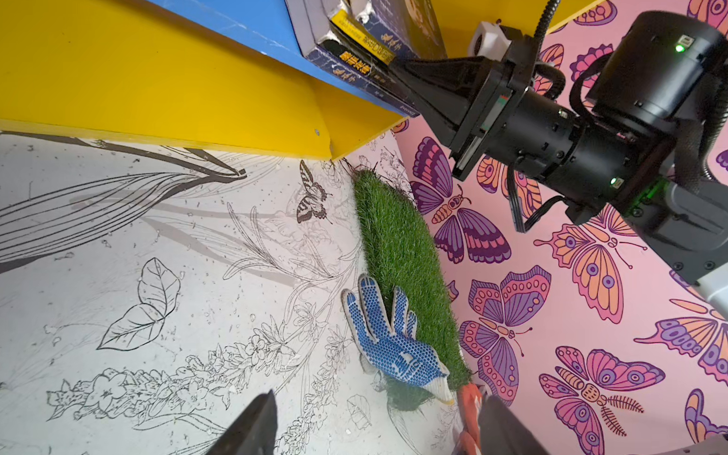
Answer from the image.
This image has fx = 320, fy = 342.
In the comparison between the surface at (706, 236) and the surface at (452, 22), the closer to the camera is the surface at (706, 236).
The surface at (395, 409) has a depth from the camera of 42.0 cm.
Depth-wise, of the surface at (76, 209) and the surface at (478, 284), the nearer is the surface at (76, 209).
The surface at (617, 61) lies at a distance from the surface at (146, 367) of about 38.7 cm.
From the viewpoint of this photo, the surface at (146, 367) is 22.0 cm away.
Judging by eye, the surface at (617, 61) is 22.3 cm from the camera.
